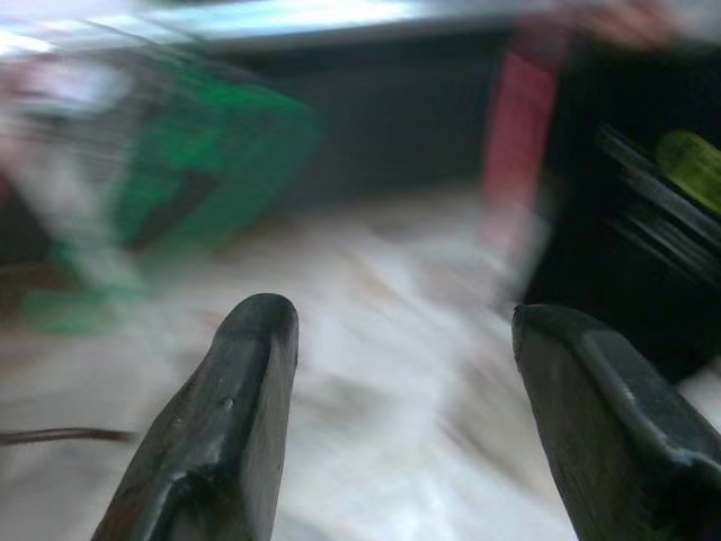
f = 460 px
Q: If you measured from the camera, would the point at <471, 517> or the point at <550, 432> be closer?
A: the point at <550, 432>
Q: How far does the camera sit from the point at <603, 361> in m? Round it.
A: 0.07 m
Q: How far apart are the point at <519, 327> and the point at <471, 517> in real space, point to point in m? Round it.
A: 0.90 m
Q: Find the distance between the point at <337, 423> and the camera. (in m) Round it.
A: 0.99 m
Q: Find the distance between the point at <557, 349> and the point at <603, 361>. (in m) Round it.
A: 0.01 m
Q: what depth is the point at <481, 514> at
(in m) Round it.
A: 0.86 m
Q: Estimate the camera's range to the point at <519, 327>. (in m) Round it.
A: 0.10 m
Q: If I'm looking through this camera, how far away is the point at <557, 349> in m? Round it.
A: 0.08 m
